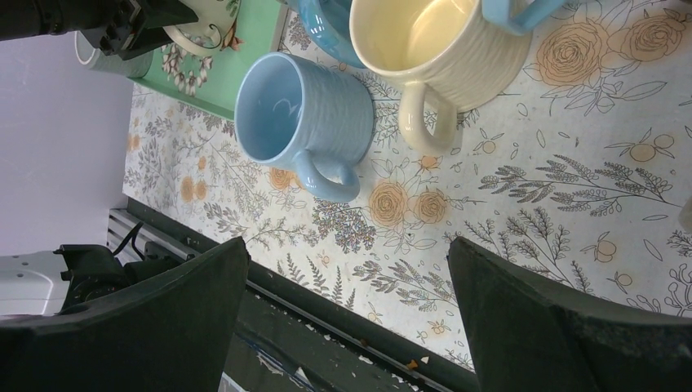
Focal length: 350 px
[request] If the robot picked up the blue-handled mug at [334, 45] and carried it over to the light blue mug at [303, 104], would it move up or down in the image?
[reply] Down.
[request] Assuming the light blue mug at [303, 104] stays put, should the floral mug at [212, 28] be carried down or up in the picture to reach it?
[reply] Down.
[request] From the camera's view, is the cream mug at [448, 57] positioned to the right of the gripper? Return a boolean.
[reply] True
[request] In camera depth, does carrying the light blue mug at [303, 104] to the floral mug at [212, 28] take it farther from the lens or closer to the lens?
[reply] Farther.
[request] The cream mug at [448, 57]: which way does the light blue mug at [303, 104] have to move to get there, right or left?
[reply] Right.
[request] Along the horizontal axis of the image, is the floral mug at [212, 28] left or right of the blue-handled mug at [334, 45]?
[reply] Left.
